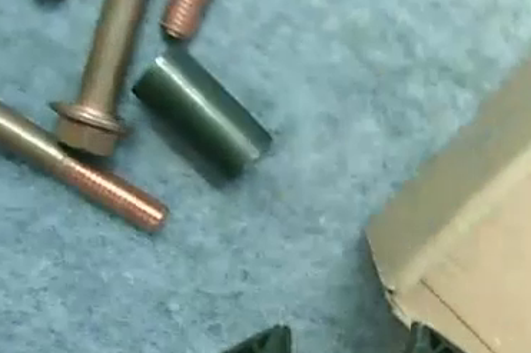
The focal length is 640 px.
What's the physical length of the sleeve?
A: 35 millimetres
B: 55 millimetres
A

how wide would u say the sleeve is
16 millimetres

Distance, the bolt near (19,133) to the sleeve near (202,115)?
A: 78 millimetres
B: 48 millimetres
C: 128 millimetres
B

how far away is the sleeve from the camera in this shot
A: 101 millimetres
B: 163 millimetres
C: 63 millimetres
B

